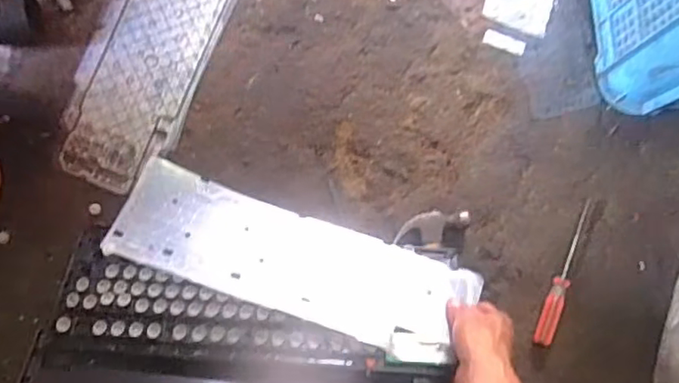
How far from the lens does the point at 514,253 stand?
29.26 inches

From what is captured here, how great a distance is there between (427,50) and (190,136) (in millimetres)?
327

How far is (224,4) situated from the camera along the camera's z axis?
2.436 feet

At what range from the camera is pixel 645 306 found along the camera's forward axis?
74.2cm

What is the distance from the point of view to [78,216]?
2.305 feet

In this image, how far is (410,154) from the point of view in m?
0.76

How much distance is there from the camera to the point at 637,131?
77.5 cm

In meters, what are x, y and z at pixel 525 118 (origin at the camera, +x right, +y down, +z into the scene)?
(0.247, -0.097, 0.771)

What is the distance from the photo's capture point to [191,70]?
2.393 feet

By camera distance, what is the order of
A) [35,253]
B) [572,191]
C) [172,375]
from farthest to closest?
[572,191]
[35,253]
[172,375]

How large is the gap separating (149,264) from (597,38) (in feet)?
2.10

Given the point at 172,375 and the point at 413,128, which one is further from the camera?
the point at 413,128

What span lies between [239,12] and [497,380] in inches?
20.90

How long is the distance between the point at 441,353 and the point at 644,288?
1.011 feet

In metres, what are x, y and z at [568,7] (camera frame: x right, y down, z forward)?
(0.312, -0.250, 0.792)

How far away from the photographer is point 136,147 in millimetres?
712

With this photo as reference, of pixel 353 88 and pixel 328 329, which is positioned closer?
pixel 328 329

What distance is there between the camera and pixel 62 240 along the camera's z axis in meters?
0.70

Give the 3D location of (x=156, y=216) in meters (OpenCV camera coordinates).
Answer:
(-0.220, 0.029, 0.697)

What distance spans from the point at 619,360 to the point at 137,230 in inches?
24.05

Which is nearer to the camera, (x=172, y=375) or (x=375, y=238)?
(x=172, y=375)

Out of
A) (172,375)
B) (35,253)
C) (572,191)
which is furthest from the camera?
(572,191)

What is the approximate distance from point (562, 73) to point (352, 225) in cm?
34.9
